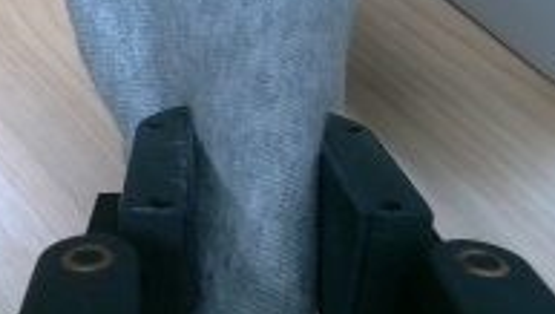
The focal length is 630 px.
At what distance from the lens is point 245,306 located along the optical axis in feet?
0.280

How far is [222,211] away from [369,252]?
0.022m

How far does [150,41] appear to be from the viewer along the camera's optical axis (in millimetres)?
97

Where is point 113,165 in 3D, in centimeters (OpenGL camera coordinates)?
(-4.6, -0.2, -17.1)

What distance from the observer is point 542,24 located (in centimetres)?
15.2

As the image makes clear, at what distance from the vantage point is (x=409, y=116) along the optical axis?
6.92 inches

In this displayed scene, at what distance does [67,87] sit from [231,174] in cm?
10.4

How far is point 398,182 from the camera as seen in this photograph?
8.1cm

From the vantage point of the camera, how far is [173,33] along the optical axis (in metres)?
0.093

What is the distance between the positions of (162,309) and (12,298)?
0.361 ft

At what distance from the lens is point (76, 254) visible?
67 millimetres

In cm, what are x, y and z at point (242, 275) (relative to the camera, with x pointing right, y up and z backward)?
(-0.5, -1.6, -8.5)

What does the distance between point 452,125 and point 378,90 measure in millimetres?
22

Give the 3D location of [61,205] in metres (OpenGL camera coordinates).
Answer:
(-0.060, -0.014, -0.169)

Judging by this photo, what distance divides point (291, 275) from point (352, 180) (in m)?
0.016

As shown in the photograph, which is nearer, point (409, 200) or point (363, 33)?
point (409, 200)

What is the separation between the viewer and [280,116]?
0.086 m

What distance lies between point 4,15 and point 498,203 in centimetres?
14.8

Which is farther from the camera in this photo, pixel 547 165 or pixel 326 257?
pixel 547 165

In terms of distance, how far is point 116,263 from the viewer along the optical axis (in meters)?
0.066

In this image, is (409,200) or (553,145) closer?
(409,200)
